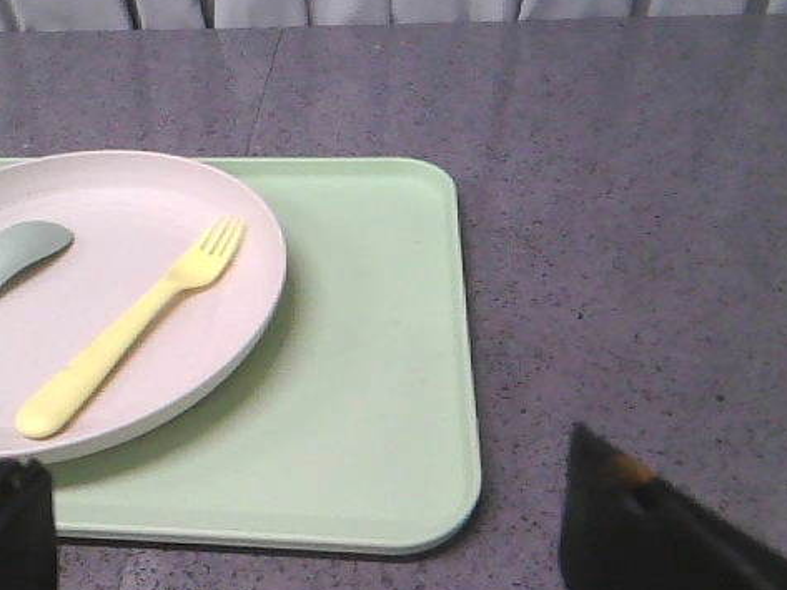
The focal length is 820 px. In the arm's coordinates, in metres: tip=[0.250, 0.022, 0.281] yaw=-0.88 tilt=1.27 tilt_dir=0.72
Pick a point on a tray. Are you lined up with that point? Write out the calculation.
Tray: at (336, 444)
Going straight down, the gripper lands: below the image
Error right in the image ≈ 0.000 m
Error up in the image ≈ 0.156 m
Image right, in the arm's axes = (cos(yaw), sin(yaw)) = (cos(-0.88), sin(-0.88)) = (0.637, -0.771)
Image up, in the arm's axes = (-sin(yaw), cos(yaw)) = (0.771, 0.637)
Move = error right * image right + error up * image up = 0.000 * (0.637, -0.771) + 0.156 * (0.771, 0.637) = (0.120, 0.099) m
New position = tip + move = (0.250, 0.022) + (0.120, 0.099) = (0.370, 0.121) m
Distance to move = sqrt(0.120^2 + 0.099^2) = 0.156 m
Lined up (within 0.02 m)? 0.156 >= 0.02, so no
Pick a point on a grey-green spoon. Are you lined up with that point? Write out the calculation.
Grey-green spoon: at (22, 245)
Going straight down, the gripper lands: below the image
Error right in the image ≈ -0.157 m
Error up in the image ≈ 0.283 m
Image right, in the arm's axes = (cos(yaw), sin(yaw)) = (cos(-0.88), sin(-0.88)) = (0.637, -0.771)
Image up, in the arm's axes = (-sin(yaw), cos(yaw)) = (0.771, 0.637)
Move = error right * image right + error up * image up = -0.157 * (0.637, -0.771) + 0.283 * (0.771, 0.637) = (0.118, 0.301) m
New position = tip + move = (0.250, 0.022) + (0.118, 0.301) = (0.368, 0.323) m
Distance to move = sqrt(0.118^2 + 0.301^2) = 0.323 m
Lined up (within 0.02 m)? 0.323 >= 0.02, so no
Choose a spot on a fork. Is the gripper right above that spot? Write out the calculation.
Fork: at (60, 399)
Going straight down, the gripper lands: below the image
Error right in the image ≈ -0.120 m
Error up in the image ≈ 0.183 m
Image right, in the arm's axes = (cos(yaw), sin(yaw)) = (cos(-0.88), sin(-0.88)) = (0.637, -0.771)
Image up, in the arm's axes = (-sin(yaw), cos(yaw)) = (0.771, 0.637)
Move = error right * image right + error up * image up = -0.120 * (0.637, -0.771) + 0.183 * (0.771, 0.637) = (0.065, 0.209) m
New position = tip + move = (0.250, 0.022) + (0.065, 0.209) = (0.315, 0.231) m
Distance to move = sqrt(0.065^2 + 0.209^2) = 0.219 m
Lined up (within 0.02 m)? 0.219 >= 0.02, so no
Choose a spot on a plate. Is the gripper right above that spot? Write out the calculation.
Plate: at (133, 208)
Going straight down, the gripper lands: below the image
Error right in the image ≈ -0.106 m
Error up in the image ≈ 0.327 m
Image right, in the arm's axes = (cos(yaw), sin(yaw)) = (cos(-0.88), sin(-0.88)) = (0.637, -0.771)
Image up, in the arm's axes = (-sin(yaw), cos(yaw)) = (0.771, 0.637)
Move = error right * image right + error up * image up = -0.106 * (0.637, -0.771) + 0.327 * (0.771, 0.637) = (0.185, 0.290) m
New position = tip + move = (0.250, 0.022) + (0.185, 0.290) = (0.435, 0.312) m
Distance to move = sqrt(0.185^2 + 0.290^2) = 0.344 m
Lined up (within 0.02 m)? 0.344 >= 0.02, so no
